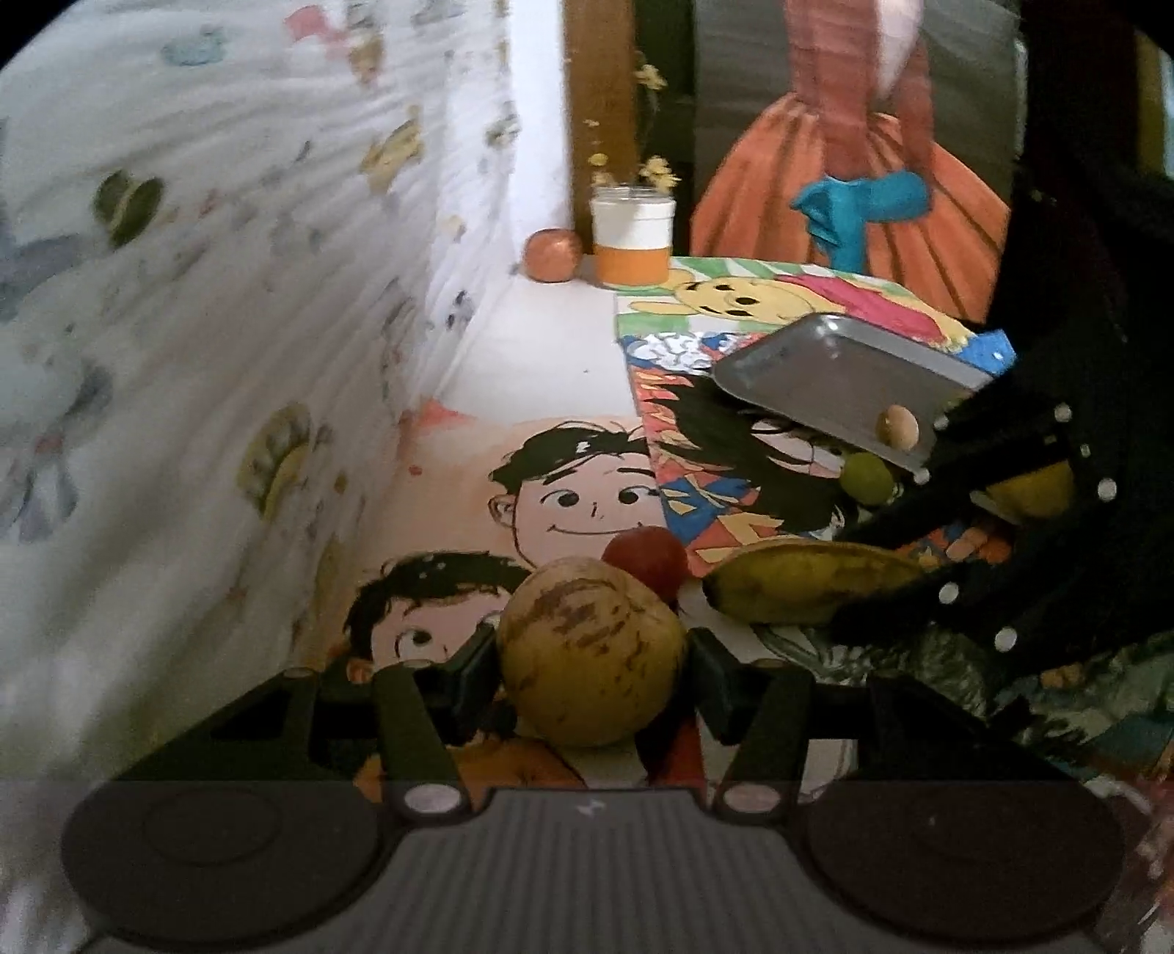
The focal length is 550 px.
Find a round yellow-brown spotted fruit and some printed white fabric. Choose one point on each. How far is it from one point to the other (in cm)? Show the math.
Round yellow-brown spotted fruit: pixel (588, 647), depth: about 12.5 cm
Printed white fabric: pixel (254, 230), depth: about 10.1 cm
Difference across the image: about 12.9 cm
Depth difference = 12.5 - 10.1 = 2.4 cm
Total distance = sqrt(difference across the image^2 + depth difference^2) = sqrt(12.9^2 + 2.4^2) = 13.1 cm
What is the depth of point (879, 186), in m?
0.678
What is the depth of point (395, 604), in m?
0.196
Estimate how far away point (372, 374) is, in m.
0.185
